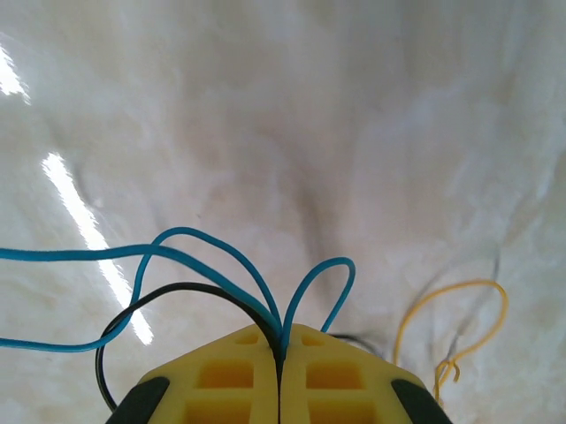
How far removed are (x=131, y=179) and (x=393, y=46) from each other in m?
0.097

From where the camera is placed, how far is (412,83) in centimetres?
12.1

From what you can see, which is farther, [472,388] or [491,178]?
[472,388]

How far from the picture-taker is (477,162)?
0.464 ft

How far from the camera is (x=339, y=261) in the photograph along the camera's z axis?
0.148m

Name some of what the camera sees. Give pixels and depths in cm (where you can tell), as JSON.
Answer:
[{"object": "table", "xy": [292, 106], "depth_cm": 11.6}, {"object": "blue cable", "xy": [44, 254]}, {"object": "yellow cable", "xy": [464, 283]}]

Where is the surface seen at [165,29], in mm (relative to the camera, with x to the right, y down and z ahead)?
(-32, -53, 99)

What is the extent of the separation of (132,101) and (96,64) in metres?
0.013

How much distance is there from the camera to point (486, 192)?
149 mm

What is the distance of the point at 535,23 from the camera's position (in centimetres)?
12.2

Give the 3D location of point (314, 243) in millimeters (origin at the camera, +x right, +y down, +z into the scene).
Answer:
(15, 12, 141)

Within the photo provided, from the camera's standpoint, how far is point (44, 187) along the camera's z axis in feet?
0.361

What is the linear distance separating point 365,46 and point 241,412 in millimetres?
109

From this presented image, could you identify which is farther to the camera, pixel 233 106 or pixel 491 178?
pixel 491 178

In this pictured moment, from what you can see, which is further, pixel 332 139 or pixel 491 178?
pixel 491 178

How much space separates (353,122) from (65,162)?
3.78 inches

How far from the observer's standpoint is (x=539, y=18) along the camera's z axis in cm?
12.1

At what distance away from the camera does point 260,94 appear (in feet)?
0.368
